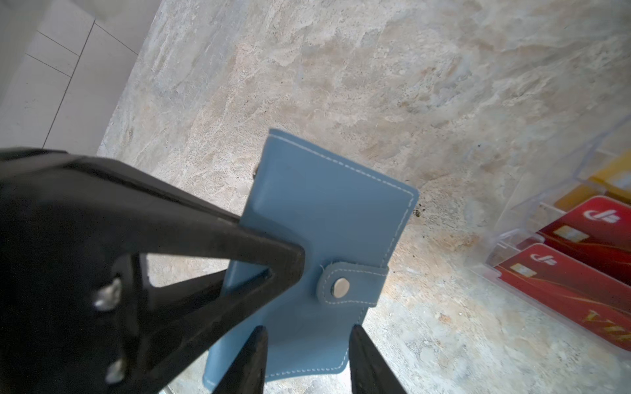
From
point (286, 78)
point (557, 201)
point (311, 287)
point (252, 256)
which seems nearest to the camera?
point (252, 256)

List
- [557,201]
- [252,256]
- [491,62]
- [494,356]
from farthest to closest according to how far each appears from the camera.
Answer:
[491,62], [494,356], [557,201], [252,256]

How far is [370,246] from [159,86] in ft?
1.40

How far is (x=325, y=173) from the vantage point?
3.40 inches

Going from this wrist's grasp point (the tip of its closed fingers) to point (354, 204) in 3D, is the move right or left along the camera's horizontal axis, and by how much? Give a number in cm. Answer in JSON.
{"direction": "right", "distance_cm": 2.3}

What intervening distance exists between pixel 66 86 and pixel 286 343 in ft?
1.87

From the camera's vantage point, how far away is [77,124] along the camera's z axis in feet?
1.37

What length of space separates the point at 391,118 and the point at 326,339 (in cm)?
19.4

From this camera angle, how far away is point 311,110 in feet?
0.82

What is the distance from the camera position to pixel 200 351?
0.07 meters

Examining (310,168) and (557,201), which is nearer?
(310,168)

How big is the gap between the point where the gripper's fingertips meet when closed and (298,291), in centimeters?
1.8

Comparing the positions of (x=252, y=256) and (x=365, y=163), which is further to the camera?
(x=365, y=163)

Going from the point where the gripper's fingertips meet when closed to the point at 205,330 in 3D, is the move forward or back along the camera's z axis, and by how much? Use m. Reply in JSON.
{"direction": "back", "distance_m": 0.021}

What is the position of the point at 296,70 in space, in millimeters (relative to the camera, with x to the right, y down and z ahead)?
(-10, -159, 264)

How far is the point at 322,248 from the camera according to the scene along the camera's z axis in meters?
0.10

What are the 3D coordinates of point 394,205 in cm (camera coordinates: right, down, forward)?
(4.2, -0.3, 10.2)

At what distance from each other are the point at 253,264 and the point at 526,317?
0.21 metres

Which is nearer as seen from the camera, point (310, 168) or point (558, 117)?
point (310, 168)

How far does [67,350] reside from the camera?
0.05 metres

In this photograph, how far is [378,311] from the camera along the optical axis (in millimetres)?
200

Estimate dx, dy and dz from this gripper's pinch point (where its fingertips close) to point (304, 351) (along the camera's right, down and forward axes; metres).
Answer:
(0.001, 0.014, 0.015)

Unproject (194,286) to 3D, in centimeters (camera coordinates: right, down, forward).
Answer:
(-4.7, 2.9, 9.4)

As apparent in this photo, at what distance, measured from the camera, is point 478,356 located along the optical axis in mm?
170

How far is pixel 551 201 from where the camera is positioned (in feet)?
0.41

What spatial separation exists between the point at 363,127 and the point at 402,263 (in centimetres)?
13.0

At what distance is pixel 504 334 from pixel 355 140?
194mm
